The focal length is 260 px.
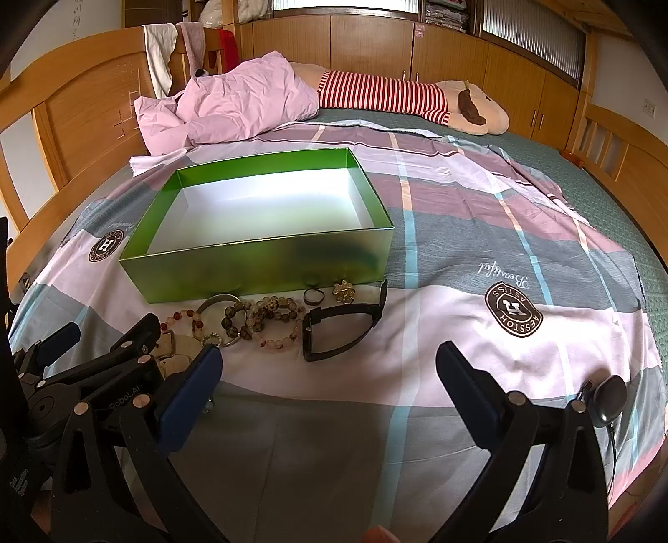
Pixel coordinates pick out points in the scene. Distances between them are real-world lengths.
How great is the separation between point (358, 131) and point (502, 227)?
46.4cm

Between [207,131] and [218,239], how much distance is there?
0.399m

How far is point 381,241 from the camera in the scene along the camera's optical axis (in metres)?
0.232

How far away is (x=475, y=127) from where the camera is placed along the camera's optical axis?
0.726 metres

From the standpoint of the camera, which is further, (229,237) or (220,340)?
(229,237)

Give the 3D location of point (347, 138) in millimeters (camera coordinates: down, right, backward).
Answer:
(-342, 44, -594)

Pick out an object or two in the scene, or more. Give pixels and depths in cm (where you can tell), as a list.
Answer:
- small gold ornament (344,291): 25.4 cm
- green box (259,263): 22.9 cm
- dark ring (313,295)
- black watch (337,332): 23.3 cm
- cord (612,440)

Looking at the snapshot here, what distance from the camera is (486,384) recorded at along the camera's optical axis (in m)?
0.071

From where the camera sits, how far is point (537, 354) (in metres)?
0.200

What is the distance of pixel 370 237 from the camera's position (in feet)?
0.747

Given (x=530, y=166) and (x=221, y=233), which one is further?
(x=530, y=166)

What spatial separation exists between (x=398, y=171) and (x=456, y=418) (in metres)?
0.437

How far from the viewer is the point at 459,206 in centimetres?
38.1

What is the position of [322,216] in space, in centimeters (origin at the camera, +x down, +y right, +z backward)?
(-7.8, -1.1, -35.3)

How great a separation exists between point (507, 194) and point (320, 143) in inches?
17.26

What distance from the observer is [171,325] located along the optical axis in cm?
23.1

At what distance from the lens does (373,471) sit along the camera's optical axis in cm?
14.7

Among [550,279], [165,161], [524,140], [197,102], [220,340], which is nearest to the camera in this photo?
[220,340]
